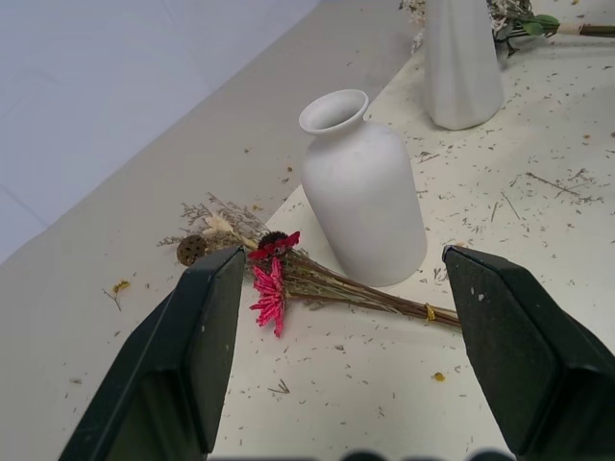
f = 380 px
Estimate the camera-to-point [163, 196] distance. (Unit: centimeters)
Around 53.0 centimeters

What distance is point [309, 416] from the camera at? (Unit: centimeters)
Around 24.5 centimeters

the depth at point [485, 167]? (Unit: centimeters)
Around 34.6 centimeters

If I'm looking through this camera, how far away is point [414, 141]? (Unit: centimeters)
Around 41.1 centimeters

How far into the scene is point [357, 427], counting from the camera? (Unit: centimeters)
Around 23.0 centimeters

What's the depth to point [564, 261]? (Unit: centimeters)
Around 25.6 centimeters

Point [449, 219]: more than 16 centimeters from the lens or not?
Yes

